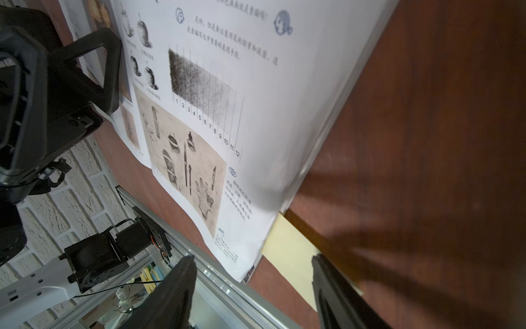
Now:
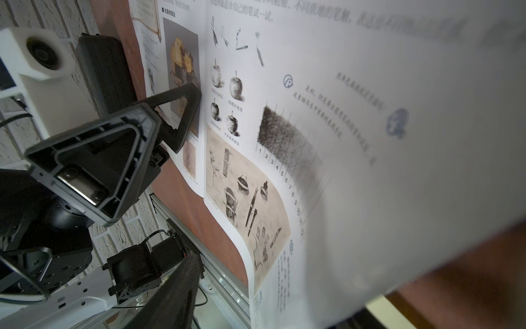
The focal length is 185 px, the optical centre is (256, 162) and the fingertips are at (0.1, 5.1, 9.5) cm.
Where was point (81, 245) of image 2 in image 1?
[7, 223]
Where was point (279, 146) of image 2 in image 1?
[190, 90]
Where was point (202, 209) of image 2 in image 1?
[154, 183]
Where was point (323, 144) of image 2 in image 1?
[225, 70]
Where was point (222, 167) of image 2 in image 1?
[154, 128]
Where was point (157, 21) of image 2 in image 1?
out of view
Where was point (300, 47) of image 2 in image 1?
out of view
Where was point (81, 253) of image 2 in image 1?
[6, 231]
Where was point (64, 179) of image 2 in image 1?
out of view
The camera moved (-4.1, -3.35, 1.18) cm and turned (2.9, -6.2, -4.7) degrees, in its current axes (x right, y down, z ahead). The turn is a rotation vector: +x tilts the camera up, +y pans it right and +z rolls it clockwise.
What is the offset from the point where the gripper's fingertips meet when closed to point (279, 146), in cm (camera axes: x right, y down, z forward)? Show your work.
Match in image 1: (190, 90)
Lens distortion: small
Without the rotation = (190, 90) rotated by (-2.9, 6.2, 4.7) degrees = (218, 98)
Parallax in x = 218 - 279 = -61 px
Pixels from centre = 218 - 256 = -38 px
Depth = (focal length * move right - pixels from centre * move ahead) / parallax = (185 * (-4.1) - (-38) * 1.18) / (-61) = (-758.5 - (-44.84)) / (-61) = -713.66 / (-61) = 11.7 cm
Right of the camera = (x - centre x) * depth / focal length = (279 - 256) * 11.7 / 185 = 1.5 cm
Down from the camera = (y - centre y) * depth / focal length = (146 - 162) * 11.7 / 185 = -1.0 cm
From the fingertips = (right, down, depth) - fingertips = (1.5, -1.0, 11.7) - (0.1, 5.1, 9.5) = (1.4, -6.1, 2.2) cm
Between the fingers? no
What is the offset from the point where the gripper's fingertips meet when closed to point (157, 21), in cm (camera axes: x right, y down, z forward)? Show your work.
Match in image 1: out of view, so can't triangulate
Depth ≈ 18.9 cm
Right of the camera ≈ -10.2 cm
Down from the camera ≈ -13.5 cm
From the fingertips = (right, down, depth) - fingertips = (-10.2, -13.5, 18.9) - (0.1, 5.1, 9.5) = (-10.3, -18.6, 9.4) cm
Between the fingers? no
